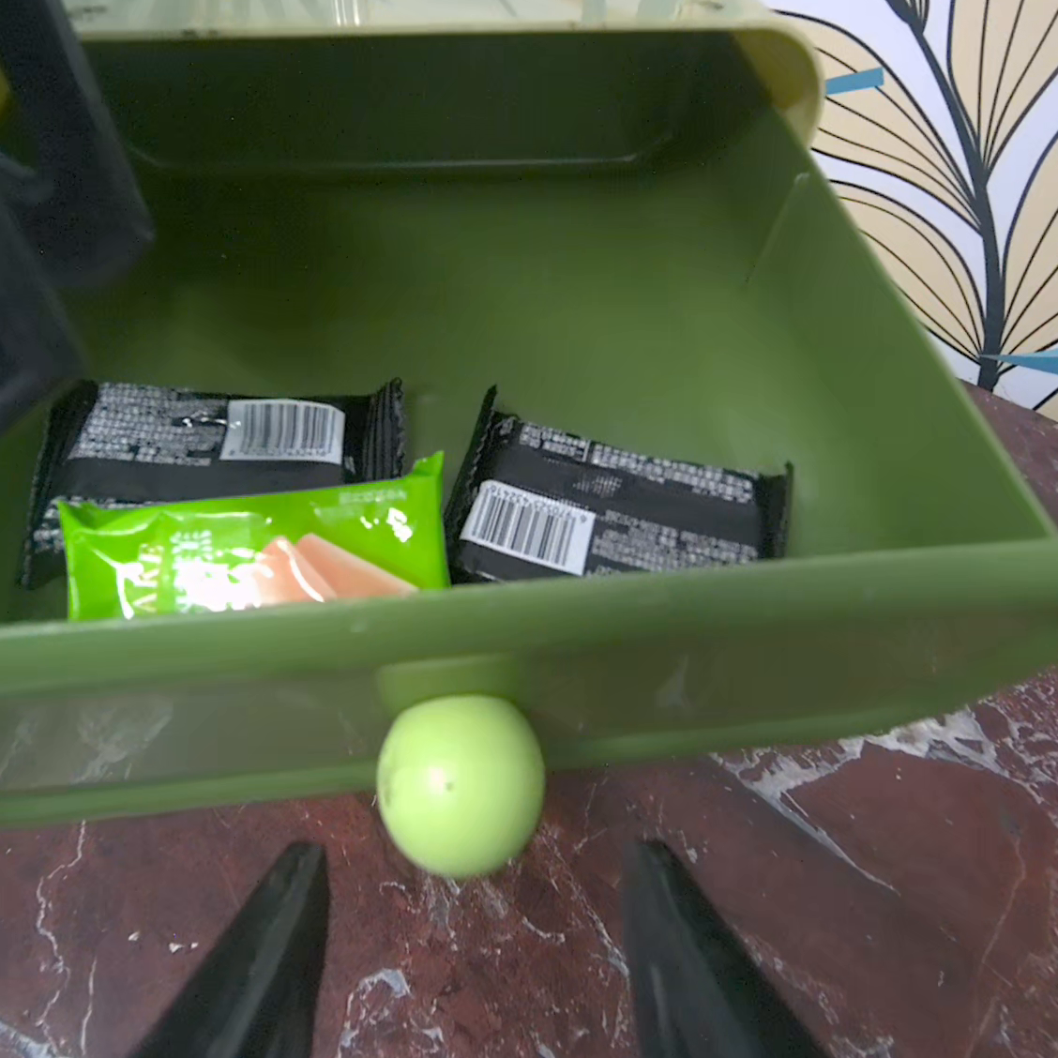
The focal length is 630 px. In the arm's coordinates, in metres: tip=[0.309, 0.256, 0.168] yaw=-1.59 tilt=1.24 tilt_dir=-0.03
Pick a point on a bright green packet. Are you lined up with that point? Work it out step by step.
Bright green packet: at (172, 556)
Where the gripper would land if lowered straight down: (476, 872)
Gap right in the image ~ -0.056 m
Gap up in the image ~ 0.045 m
Image right, in the arm's axes = (cos(yaw), sin(yaw)) = (cos(-1.59), sin(-1.59)) = (-0.019, -1.000)
Image up, in the arm's axes = (-sin(yaw), cos(yaw)) = (1.000, -0.019)
Move = gap right * image right + gap up * image up = -0.056 * (-0.019, -1.000) + 0.045 * (1.000, -0.019) = (0.046, 0.055) m
Target = tip + move = (0.309, 0.256) + (0.046, 0.055) = (0.355, 0.311) m
Length of the move = sqrt(0.046**2 + 0.055**2) = 0.072 m
Lined up (within 0.02 m)? 0.072 >= 0.02, so no
